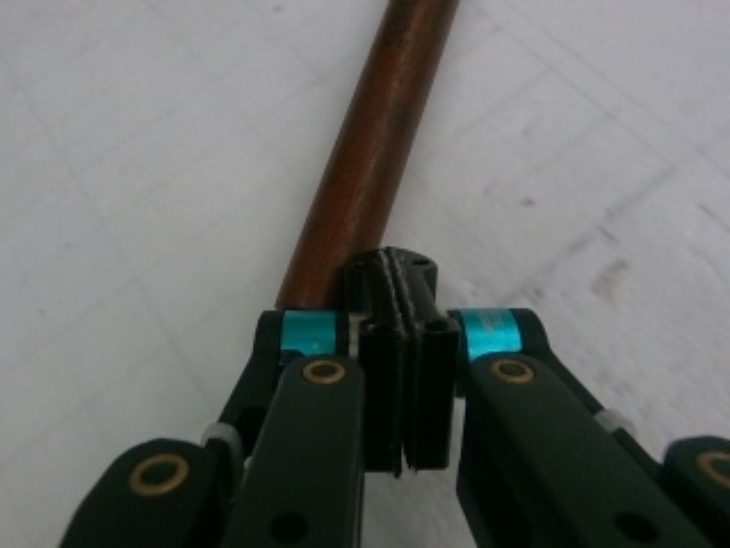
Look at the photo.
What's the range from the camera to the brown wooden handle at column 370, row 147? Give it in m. Maybe 0.098 m.
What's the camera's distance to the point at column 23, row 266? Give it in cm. It's 12.2 cm away.
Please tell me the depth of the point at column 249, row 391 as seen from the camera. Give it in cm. Depth: 7.3 cm.
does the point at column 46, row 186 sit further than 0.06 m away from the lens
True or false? true
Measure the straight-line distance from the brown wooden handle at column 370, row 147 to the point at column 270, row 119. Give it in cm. It's about 4.6 cm.
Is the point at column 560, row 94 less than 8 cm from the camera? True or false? false
